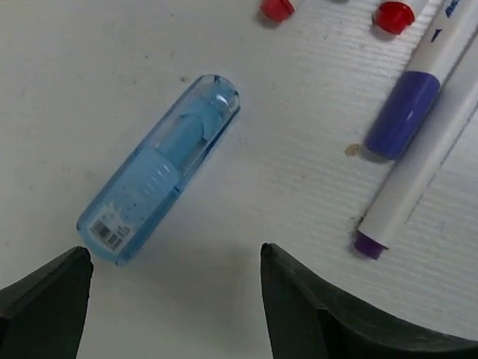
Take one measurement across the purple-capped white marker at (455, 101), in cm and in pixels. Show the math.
True size ≈ 1.2 cm
Endpoints: (442, 94), (473, 113)
Size in the image = √((473 − 442)² + (113 − 94)²) = 36 px
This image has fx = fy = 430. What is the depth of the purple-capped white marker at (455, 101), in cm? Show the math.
Depth = focal length × true size ÷ size in the image = 430 × 1.2 ÷ 36 = 14.3 cm
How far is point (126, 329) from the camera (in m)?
0.189
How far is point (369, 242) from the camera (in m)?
0.157
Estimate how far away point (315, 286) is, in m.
0.103
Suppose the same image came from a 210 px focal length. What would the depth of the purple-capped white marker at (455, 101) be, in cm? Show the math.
Depth = focal length × true size ÷ size in the image = 210 × 1.2 ÷ 36 = 7.0 cm
